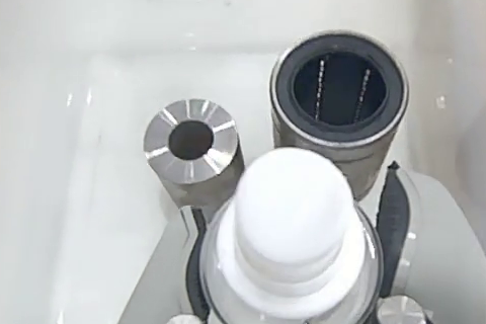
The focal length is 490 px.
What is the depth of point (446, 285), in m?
0.100
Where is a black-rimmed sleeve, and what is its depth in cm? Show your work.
Pixel: (338, 98)
Edge pixels: (278, 63), (393, 137)
Size in the image = √((393 − 278)² + (137 − 63)²) = 137 px
Real size ≈ 5.2 cm
Depth = focal length × real size / size in the image = 490 × 5.2 / 137 = 18.6 cm
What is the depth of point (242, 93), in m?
0.259
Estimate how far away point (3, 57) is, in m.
0.191
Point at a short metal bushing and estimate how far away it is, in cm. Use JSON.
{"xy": [193, 152], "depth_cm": 20.3}
